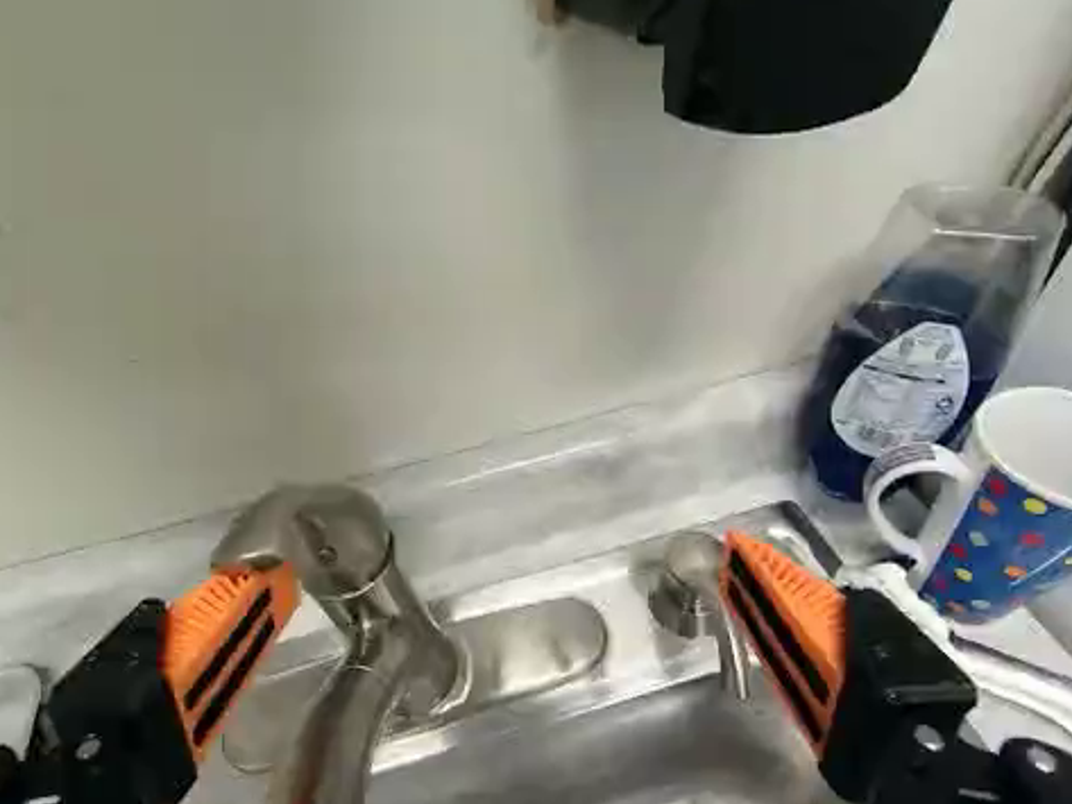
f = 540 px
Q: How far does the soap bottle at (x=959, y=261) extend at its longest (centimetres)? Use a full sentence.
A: The true length of the soap bottle at (x=959, y=261), not its pixel size, is 20.8 cm.
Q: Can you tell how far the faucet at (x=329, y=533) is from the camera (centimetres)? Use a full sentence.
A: The distance from the camera to the faucet at (x=329, y=533) is 23.5 cm.
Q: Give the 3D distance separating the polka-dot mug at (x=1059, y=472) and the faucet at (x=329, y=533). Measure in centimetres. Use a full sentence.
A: The distance from the polka-dot mug at (x=1059, y=472) to the faucet at (x=329, y=533) is 36.2 cm.
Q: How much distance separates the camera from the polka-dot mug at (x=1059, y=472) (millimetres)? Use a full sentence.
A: The estimated depth of the polka-dot mug at (x=1059, y=472) from the camera is 271 mm.
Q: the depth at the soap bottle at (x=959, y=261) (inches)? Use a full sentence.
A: The depth of the soap bottle at (x=959, y=261) is 10.5 in.
